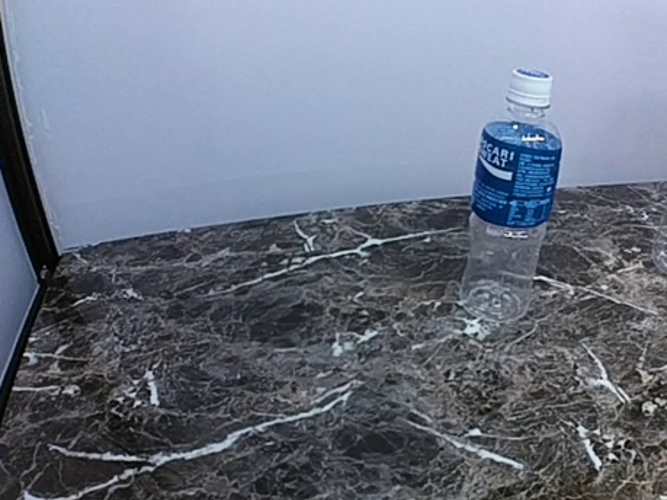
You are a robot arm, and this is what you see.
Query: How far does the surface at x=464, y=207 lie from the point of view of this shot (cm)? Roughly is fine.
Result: ~59 cm
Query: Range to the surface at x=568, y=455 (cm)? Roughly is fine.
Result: ~29 cm
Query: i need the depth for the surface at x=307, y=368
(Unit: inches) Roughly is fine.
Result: ~15 in
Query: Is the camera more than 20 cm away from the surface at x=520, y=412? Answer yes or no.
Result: Yes
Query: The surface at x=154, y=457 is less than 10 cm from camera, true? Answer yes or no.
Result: No
